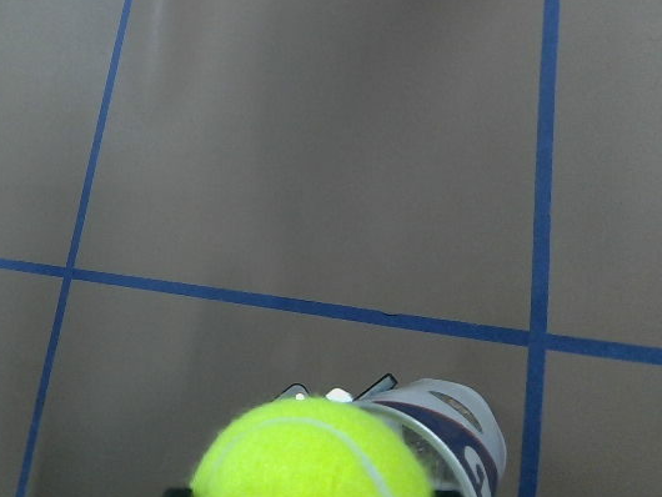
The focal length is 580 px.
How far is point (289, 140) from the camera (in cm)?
48.1
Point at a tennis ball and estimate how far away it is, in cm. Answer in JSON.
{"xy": [314, 448], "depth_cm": 14.1}
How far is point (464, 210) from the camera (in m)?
0.406
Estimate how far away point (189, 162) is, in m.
0.519
